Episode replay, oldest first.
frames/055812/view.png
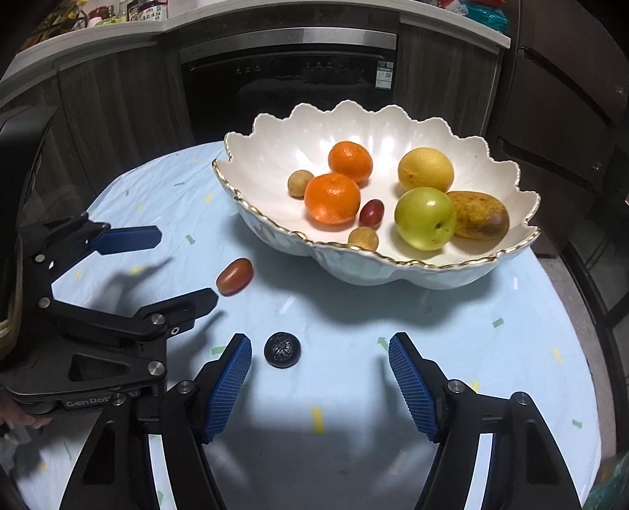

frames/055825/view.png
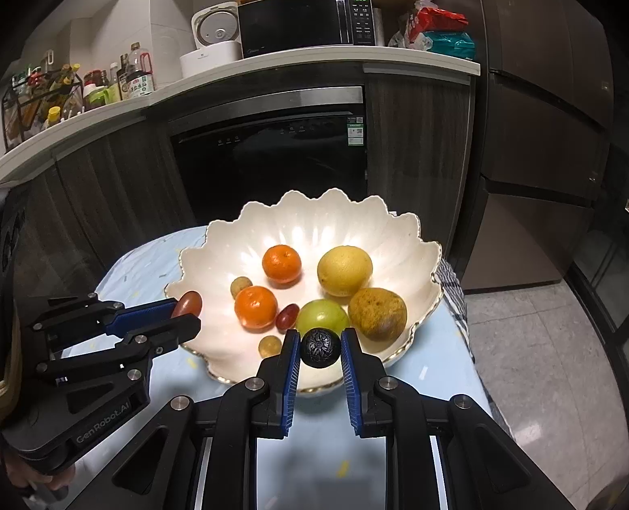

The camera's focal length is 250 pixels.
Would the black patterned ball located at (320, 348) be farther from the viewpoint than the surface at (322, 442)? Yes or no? no
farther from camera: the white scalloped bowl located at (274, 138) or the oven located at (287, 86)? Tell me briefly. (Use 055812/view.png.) My answer is the oven.
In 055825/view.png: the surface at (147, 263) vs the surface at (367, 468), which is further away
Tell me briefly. The surface at (147, 263) is deeper.
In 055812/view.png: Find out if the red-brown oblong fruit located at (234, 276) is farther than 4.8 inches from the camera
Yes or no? yes
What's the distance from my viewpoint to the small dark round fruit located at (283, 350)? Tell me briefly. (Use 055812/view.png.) About 5.3 inches from the camera.
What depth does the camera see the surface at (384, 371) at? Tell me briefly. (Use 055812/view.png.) I'd estimate 5.2 inches.
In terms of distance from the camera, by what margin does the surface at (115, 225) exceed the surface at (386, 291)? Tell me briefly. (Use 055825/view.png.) 10.4 inches more distance.
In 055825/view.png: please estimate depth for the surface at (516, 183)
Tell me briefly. Depth: 22.1 inches.
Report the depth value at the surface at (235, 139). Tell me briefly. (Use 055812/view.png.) Estimated at 8.2 inches.
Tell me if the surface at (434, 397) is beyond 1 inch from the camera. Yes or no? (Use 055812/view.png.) yes
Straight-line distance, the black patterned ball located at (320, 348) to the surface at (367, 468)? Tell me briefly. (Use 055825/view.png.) roughly 4.9 inches
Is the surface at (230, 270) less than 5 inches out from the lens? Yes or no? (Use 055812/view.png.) no
